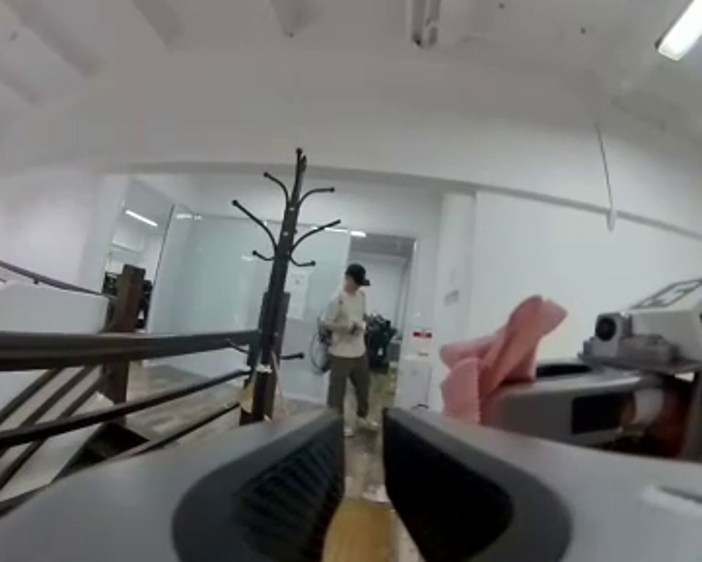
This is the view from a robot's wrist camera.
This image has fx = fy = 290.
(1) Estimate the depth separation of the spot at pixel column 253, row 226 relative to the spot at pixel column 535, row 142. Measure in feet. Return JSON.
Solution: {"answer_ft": 7.4}
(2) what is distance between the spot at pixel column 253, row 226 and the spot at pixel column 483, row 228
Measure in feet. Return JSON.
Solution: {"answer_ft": 10.5}
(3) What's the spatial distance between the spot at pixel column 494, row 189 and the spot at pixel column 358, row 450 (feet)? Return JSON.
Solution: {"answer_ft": 8.1}
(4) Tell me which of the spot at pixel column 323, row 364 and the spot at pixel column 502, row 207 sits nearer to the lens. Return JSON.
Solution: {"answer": "spot at pixel column 502, row 207"}
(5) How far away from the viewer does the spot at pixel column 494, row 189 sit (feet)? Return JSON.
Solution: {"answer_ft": 5.9}
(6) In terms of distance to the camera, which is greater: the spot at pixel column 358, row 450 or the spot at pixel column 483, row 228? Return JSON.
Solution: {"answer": "spot at pixel column 358, row 450"}
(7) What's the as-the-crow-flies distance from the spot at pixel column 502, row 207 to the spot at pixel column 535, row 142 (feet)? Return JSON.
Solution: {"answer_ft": 2.0}
